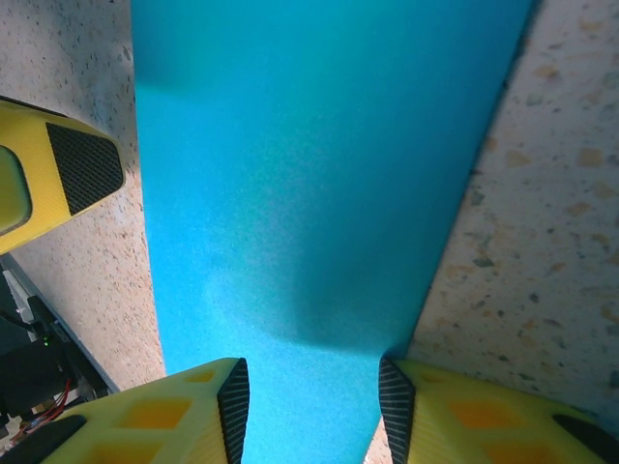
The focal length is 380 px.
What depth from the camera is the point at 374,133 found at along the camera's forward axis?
0.069m

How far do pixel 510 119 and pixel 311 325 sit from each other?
0.067m

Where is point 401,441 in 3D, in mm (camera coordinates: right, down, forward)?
(19, 43, 79)

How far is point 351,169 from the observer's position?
7.5cm

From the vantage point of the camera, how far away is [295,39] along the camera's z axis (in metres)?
0.073

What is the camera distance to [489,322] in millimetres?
70

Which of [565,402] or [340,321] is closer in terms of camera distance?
[565,402]

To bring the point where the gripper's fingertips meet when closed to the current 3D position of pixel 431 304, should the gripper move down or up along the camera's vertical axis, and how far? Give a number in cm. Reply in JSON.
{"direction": "up", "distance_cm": 2.1}

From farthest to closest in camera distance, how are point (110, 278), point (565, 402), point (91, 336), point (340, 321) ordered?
point (91, 336)
point (110, 278)
point (340, 321)
point (565, 402)

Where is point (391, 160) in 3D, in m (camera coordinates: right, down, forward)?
(0.015, -0.014, 0.069)

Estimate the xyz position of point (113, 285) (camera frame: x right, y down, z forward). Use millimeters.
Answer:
(-119, 30, 227)

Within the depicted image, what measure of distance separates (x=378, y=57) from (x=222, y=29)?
0.138 ft

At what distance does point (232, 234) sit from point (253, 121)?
0.119ft

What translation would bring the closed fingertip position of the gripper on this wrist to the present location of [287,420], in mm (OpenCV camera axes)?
(-9, 27, 33)

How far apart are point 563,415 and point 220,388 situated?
0.197ft

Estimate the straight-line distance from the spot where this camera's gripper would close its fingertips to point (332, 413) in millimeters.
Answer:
23

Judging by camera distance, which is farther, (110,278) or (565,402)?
(110,278)

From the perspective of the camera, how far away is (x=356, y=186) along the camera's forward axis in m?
0.076

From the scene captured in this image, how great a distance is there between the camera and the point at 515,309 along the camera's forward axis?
6.6cm

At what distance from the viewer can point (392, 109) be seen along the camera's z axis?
0.214 ft

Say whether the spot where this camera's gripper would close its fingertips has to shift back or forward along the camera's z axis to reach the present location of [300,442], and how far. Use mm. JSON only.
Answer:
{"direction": "forward", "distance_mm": 33}

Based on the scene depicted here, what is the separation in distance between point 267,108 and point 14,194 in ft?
0.188

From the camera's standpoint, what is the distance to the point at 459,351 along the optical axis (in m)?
0.077

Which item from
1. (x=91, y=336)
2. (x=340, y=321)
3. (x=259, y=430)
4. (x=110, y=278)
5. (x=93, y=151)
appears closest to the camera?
(x=340, y=321)

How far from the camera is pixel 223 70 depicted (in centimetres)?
9.0

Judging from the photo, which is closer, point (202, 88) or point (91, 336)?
point (202, 88)

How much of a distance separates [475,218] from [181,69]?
0.279 ft
